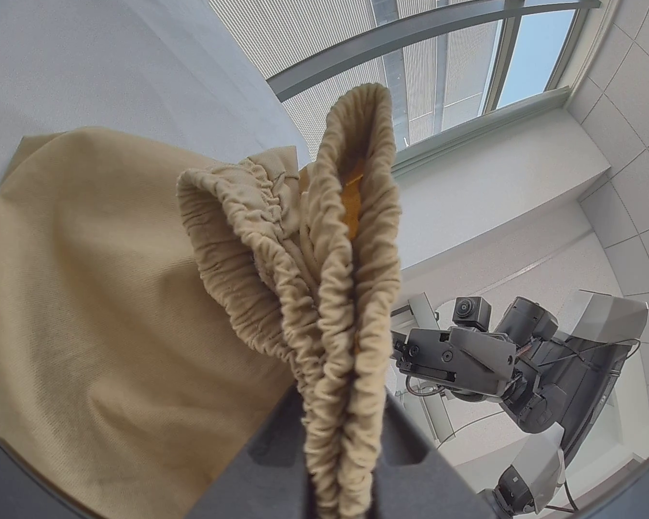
The camera depth at the surface at x=381, y=75 is 124cm.
The camera depth at the surface at x=546, y=222 is 209cm.
The camera depth at the surface at x=307, y=129 is 149cm.
